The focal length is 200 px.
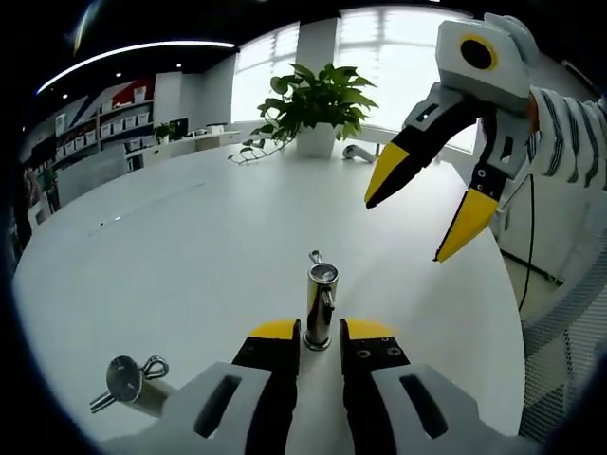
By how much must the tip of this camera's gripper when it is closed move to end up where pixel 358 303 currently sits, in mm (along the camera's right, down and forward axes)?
(30, -2, 34)

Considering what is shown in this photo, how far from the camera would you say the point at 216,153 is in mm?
752

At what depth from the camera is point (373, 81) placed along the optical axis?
5.745ft

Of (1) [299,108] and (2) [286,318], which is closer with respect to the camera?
(2) [286,318]

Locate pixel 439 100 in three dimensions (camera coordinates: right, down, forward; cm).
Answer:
(9.6, -10.3, 11.0)

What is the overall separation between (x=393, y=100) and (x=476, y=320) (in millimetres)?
2330

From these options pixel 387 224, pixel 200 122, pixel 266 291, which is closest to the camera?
pixel 266 291

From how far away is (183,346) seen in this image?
3.85 inches

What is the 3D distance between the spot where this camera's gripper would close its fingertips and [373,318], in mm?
45

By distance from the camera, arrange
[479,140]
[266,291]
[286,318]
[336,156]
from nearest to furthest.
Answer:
[286,318] < [266,291] < [336,156] < [479,140]

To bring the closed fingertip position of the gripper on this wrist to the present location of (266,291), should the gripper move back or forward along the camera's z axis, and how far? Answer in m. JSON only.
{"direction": "forward", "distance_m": 0.038}

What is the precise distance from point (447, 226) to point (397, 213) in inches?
3.60

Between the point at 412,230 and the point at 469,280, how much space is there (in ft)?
0.36

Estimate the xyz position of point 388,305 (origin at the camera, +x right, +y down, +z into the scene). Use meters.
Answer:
(0.058, 0.060, 0.148)

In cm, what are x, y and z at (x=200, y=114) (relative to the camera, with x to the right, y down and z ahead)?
(-280.9, -284.1, 363.9)

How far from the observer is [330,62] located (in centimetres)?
184.9

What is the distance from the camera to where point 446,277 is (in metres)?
0.18

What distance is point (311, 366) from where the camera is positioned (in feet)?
0.34

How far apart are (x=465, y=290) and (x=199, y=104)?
217.33 inches

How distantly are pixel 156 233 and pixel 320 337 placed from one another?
247 millimetres

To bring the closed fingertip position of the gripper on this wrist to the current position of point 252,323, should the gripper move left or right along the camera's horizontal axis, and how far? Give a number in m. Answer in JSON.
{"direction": "left", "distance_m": 0.049}

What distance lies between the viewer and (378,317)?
13.8 centimetres

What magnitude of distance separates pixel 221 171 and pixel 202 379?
0.52 m

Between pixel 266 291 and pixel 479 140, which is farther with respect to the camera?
pixel 479 140

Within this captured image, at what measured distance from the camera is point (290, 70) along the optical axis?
2.26 meters

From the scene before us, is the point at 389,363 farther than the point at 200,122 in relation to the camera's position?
No

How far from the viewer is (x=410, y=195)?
0.40 m
